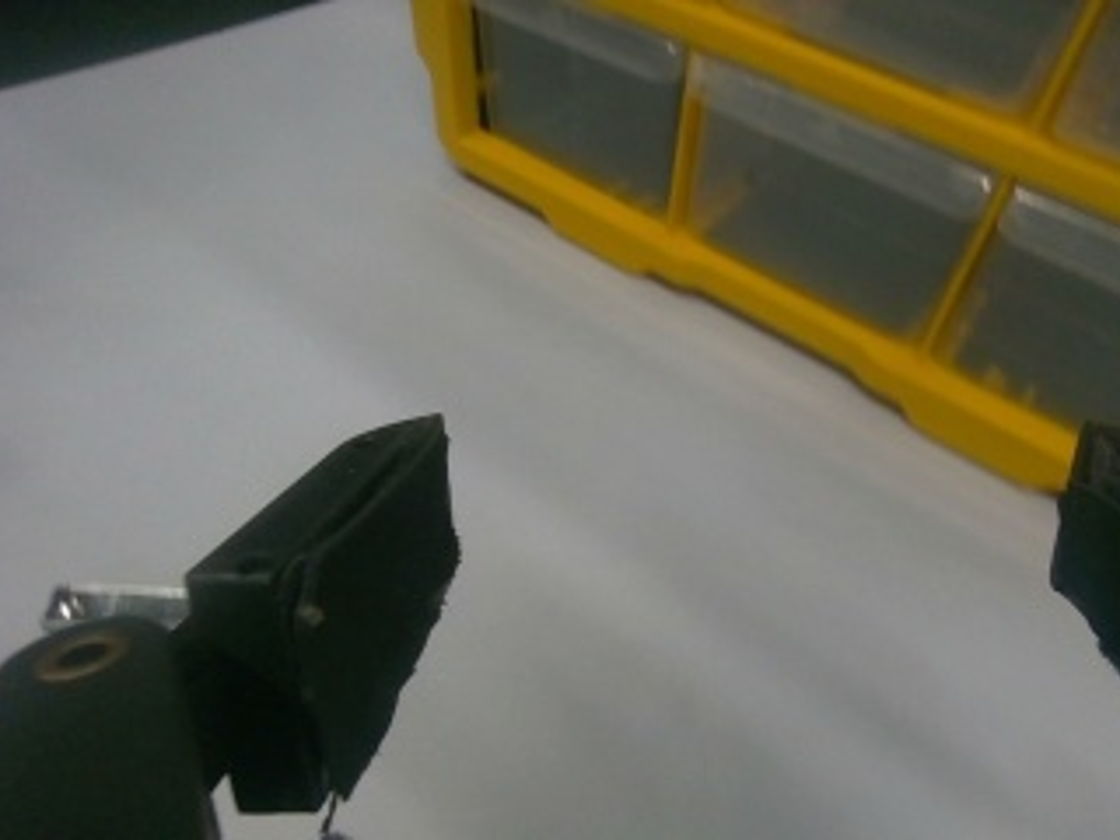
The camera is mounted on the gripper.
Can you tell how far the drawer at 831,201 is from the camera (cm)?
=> 28 centimeters
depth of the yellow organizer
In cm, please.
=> 23 centimeters
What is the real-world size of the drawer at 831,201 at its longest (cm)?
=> 11 centimeters
